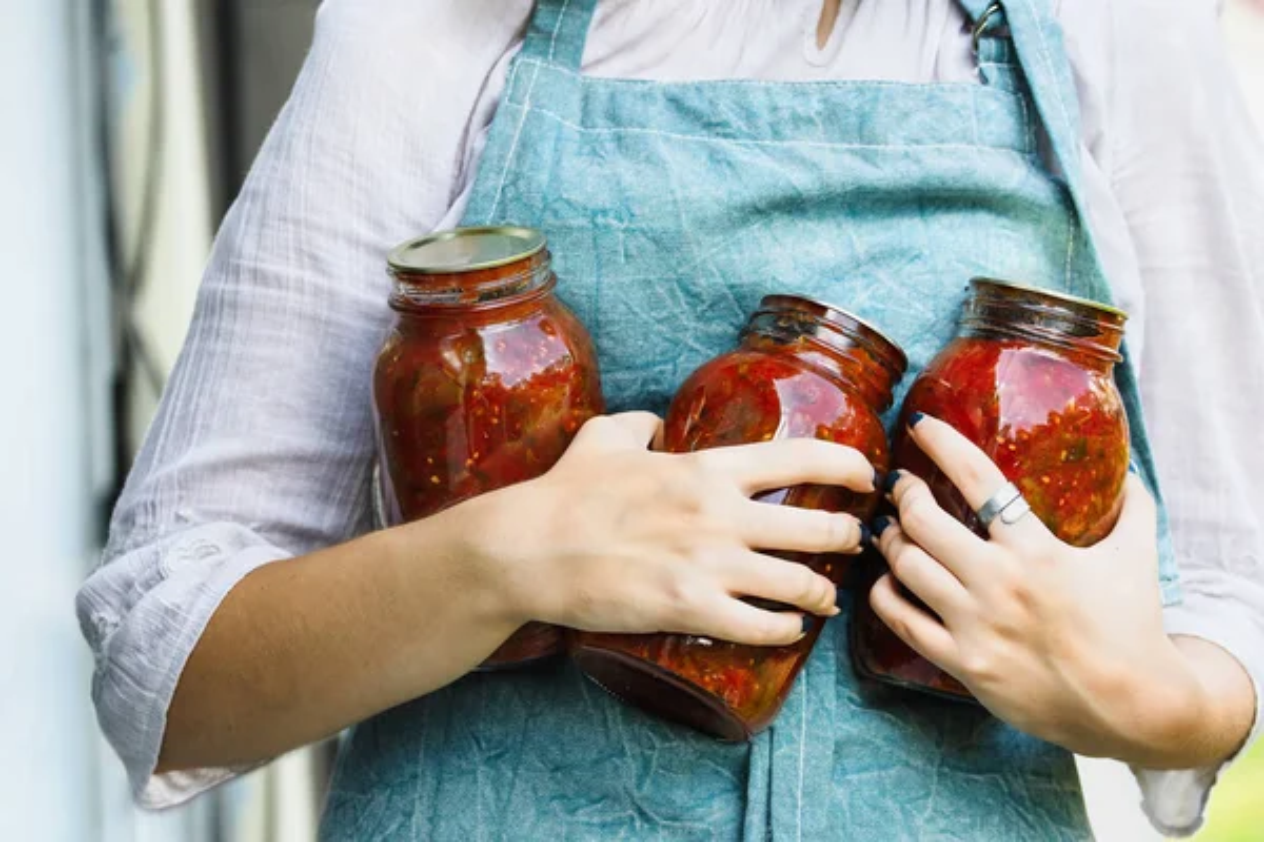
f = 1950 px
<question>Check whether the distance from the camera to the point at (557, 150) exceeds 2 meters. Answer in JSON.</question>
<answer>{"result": false}</answer>
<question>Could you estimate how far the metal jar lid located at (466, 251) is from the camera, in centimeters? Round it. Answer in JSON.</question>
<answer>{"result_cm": 80}</answer>
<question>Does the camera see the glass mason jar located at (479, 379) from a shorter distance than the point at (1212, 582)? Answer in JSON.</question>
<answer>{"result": true}</answer>
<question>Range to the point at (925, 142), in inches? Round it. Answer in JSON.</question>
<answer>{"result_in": 34}</answer>
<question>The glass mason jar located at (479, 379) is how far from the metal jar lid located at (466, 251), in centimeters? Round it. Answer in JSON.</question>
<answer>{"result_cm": 6}</answer>
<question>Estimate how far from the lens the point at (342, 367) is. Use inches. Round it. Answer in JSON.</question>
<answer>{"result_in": 34}</answer>
